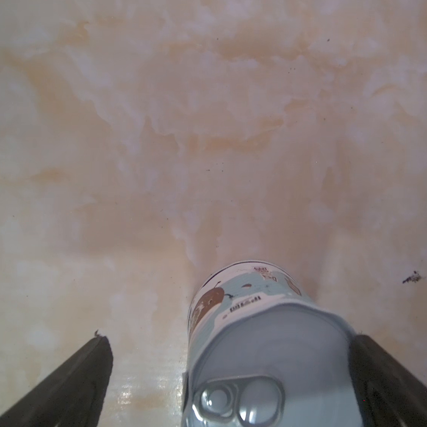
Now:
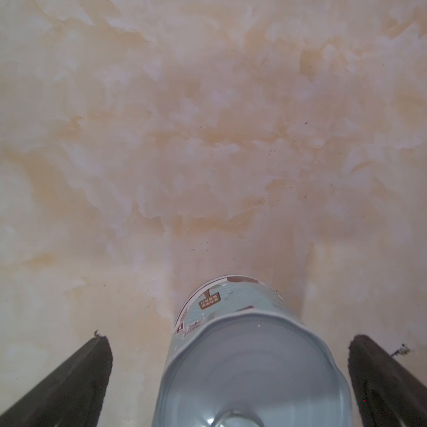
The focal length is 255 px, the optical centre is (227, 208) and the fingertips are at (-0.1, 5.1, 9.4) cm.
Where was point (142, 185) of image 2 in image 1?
[155, 99]
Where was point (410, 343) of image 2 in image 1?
[421, 271]
